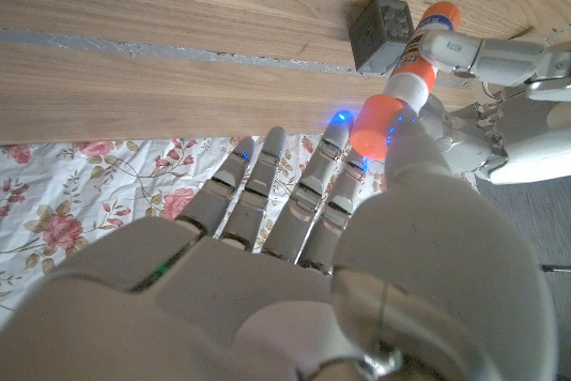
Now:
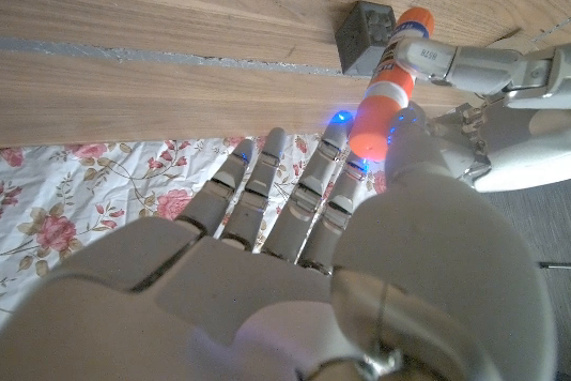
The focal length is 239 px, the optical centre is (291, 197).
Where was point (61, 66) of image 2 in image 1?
[73, 61]
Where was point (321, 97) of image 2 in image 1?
[330, 96]
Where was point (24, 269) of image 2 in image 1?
[30, 267]
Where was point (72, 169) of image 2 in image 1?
[79, 167]
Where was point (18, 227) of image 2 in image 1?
[25, 225]
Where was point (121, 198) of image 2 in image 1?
[128, 196]
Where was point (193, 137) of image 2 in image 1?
[199, 136]
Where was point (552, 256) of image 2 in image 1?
[556, 259]
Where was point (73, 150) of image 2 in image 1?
[80, 147]
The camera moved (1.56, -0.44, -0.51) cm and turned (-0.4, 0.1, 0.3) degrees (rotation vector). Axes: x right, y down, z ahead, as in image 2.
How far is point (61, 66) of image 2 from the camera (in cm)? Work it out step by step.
Match in image 1: (73, 61)
Lens distortion: small, but non-square pixels can throw off triangulation
Depth ≈ 26.9 cm
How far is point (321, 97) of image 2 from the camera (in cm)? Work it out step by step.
Match in image 1: (330, 96)
Lens distortion: small, but non-square pixels can throw off triangulation
Depth ≈ 48.8 cm
